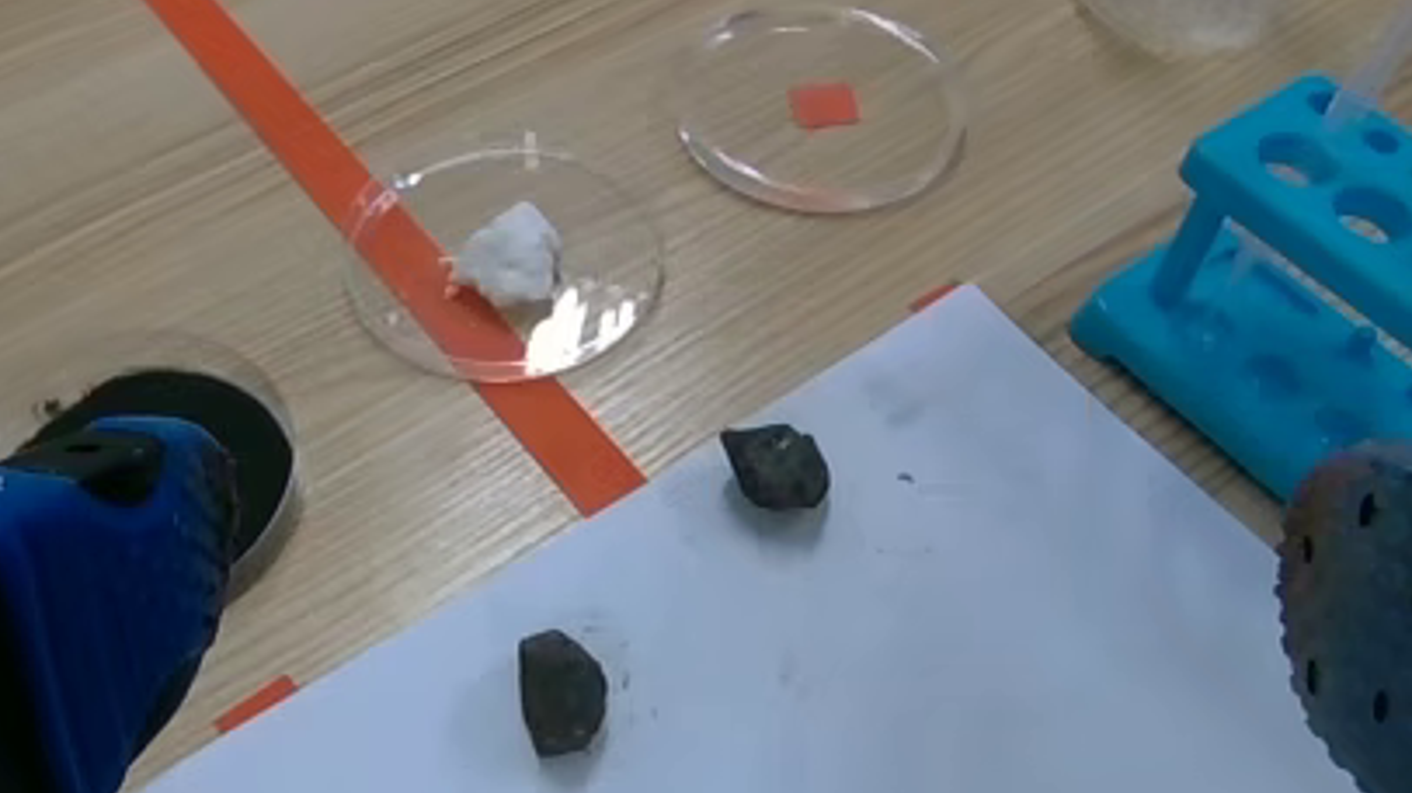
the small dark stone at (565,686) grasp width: 2 cm
